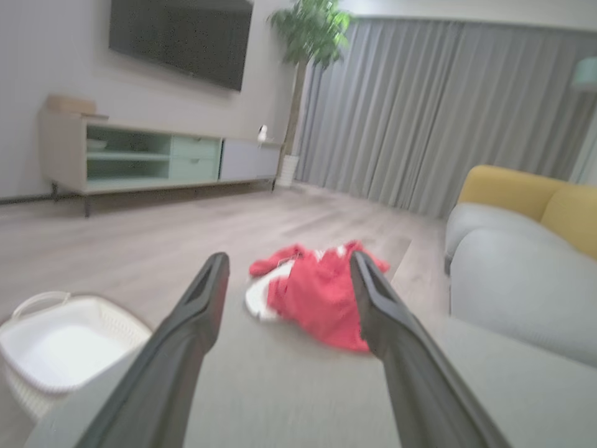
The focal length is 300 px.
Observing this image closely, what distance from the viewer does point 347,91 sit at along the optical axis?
3.882 meters

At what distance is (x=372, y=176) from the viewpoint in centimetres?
389.5

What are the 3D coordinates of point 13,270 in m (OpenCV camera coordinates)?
(-1.001, 0.163, 0.994)

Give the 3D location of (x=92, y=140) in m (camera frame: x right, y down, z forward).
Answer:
(-1.120, -0.454, 1.612)

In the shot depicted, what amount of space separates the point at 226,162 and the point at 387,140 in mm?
2206

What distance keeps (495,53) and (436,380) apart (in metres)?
4.109

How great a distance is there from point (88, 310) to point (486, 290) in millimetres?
1022

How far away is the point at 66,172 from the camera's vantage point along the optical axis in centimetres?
153.3

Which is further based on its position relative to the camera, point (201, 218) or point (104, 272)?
point (201, 218)

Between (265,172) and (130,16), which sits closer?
(130,16)

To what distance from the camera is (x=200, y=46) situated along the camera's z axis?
2.199m

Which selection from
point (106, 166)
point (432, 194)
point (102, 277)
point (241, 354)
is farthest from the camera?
point (432, 194)

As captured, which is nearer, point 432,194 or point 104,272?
point 104,272

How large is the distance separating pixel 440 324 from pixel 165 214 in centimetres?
175.9

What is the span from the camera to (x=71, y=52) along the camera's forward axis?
1.587 m

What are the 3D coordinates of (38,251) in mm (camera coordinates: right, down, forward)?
(-1046, 110, 1158)

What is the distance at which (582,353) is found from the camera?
555 millimetres

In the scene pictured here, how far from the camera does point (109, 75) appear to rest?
179.9 centimetres

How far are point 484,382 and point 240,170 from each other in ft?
8.094

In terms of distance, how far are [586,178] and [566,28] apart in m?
1.479

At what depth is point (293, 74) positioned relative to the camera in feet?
11.780

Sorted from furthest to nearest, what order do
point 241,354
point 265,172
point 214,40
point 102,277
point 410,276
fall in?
point 265,172 → point 214,40 → point 410,276 → point 102,277 → point 241,354

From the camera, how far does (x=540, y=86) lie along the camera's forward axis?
3.055 metres
